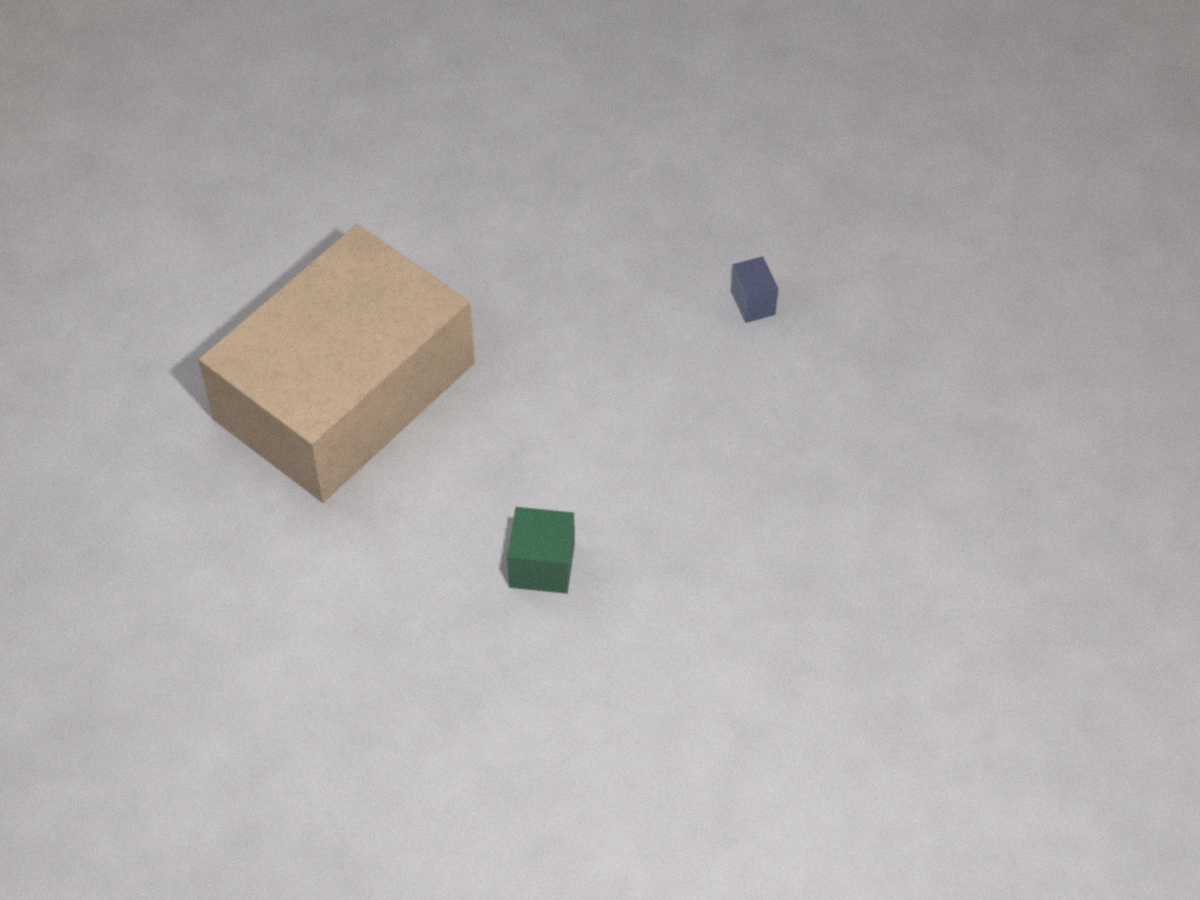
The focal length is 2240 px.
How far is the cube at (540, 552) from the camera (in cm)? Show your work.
Real size ≈ 7.0 cm
Endpoints: (536, 590), (545, 510)
Size in the image = √((545 − 536)² + (590 − 510)²) = 81 px
Depth = focal length × real size ÷ size in the image = 2240 × 7.0 ÷ 81 = 193.6 cm
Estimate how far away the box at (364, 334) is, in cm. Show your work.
Real size ≈ 22.3 cm
Endpoints: (246, 444), (430, 274)
Size in the image = √((430 − 246)² + (444 − 274)²) = 251 px
Depth = focal length × real size ÷ size in the image = 2240 × 22.3 ÷ 251 = 199.0 cm
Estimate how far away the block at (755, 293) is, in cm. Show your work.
Real size ≈ 5.6 cm
Endpoints: (746, 260), (762, 318)
Size in the image = √((762 − 746)² + (318 − 260)²) = 60 px
Depth = focal length × real size ÷ size in the image = 2240 × 5.6 ÷ 60 = 209.1 cm
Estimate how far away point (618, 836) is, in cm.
180.3
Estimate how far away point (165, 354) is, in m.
2.069
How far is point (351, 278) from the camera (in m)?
1.999
